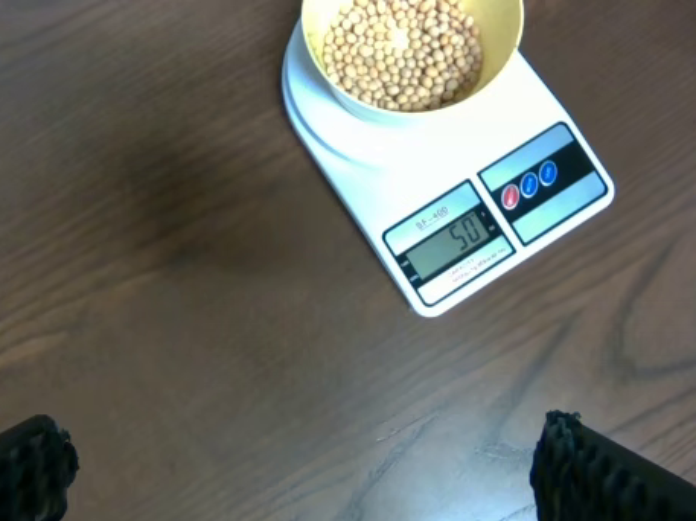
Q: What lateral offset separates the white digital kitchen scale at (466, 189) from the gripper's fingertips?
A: Right 10.1cm
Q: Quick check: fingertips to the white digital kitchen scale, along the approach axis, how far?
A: 23.3cm
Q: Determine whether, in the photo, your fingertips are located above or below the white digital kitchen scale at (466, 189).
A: Below
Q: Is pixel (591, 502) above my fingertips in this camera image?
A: No
